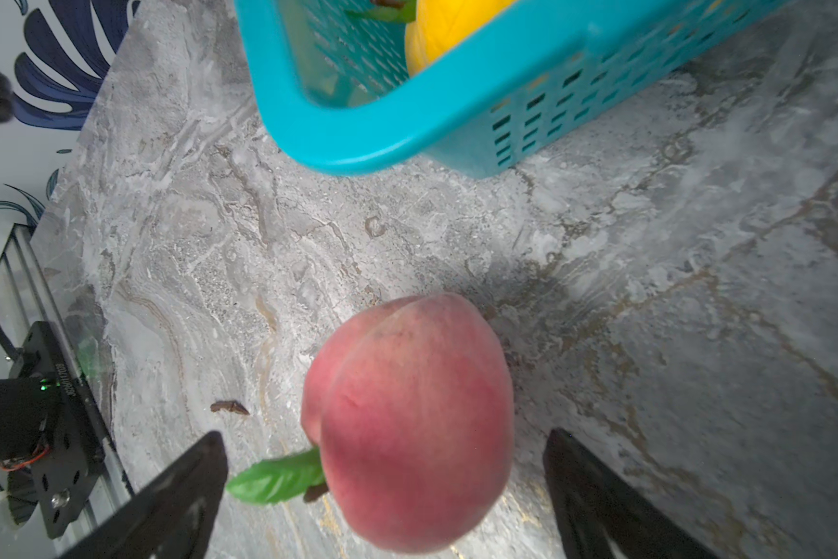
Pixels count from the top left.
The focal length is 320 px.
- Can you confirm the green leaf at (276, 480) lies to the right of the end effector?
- No
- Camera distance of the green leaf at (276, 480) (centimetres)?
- About 10.0 cm
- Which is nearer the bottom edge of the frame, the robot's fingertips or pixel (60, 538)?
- Pixel (60, 538)
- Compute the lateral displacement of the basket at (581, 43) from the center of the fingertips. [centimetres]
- Right by 3.0 cm
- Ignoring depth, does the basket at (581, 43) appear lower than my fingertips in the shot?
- No
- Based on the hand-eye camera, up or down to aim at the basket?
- Up
